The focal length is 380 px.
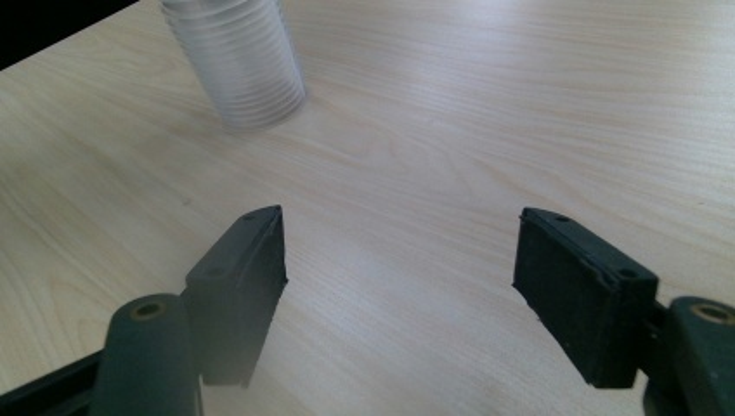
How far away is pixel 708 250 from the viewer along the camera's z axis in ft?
0.521

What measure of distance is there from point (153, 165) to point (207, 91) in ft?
0.216

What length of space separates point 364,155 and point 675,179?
0.162 metres

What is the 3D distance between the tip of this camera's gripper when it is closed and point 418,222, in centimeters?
8.3

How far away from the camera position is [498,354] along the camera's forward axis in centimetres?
14.7

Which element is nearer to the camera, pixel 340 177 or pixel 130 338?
pixel 130 338

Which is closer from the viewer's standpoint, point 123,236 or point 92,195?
point 123,236

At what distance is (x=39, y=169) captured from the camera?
28.9 cm

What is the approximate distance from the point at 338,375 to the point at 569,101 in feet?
0.686

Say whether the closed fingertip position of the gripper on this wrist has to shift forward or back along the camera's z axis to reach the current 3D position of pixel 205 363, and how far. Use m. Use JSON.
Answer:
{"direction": "back", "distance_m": 0.042}

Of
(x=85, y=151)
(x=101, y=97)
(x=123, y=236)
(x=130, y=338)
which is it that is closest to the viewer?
(x=130, y=338)

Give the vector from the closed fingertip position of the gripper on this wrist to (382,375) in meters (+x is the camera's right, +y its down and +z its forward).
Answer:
(-0.003, 0.060, 0.037)

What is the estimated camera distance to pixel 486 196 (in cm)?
19.7

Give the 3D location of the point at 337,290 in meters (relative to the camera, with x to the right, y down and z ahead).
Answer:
(-0.014, 0.039, 0.177)

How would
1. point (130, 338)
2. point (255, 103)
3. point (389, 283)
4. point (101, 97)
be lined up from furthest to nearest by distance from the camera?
point (101, 97) > point (255, 103) > point (389, 283) > point (130, 338)

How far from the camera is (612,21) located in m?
0.284

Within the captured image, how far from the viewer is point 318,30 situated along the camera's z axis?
0.360 m

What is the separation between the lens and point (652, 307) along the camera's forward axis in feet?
0.222

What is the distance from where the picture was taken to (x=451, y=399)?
139 millimetres

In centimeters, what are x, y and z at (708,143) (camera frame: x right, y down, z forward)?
(17.8, -3.4, 19.5)

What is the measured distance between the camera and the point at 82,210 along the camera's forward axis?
0.247 m

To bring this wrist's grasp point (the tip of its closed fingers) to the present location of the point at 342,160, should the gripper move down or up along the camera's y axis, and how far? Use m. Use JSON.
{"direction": "up", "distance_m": 0.036}

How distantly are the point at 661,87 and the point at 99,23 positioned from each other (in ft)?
2.008

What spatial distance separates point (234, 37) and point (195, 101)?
0.110 metres

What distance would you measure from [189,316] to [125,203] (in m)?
0.217

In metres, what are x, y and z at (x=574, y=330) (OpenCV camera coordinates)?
(0.044, 0.026, 0.078)

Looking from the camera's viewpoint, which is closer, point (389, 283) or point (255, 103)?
point (389, 283)
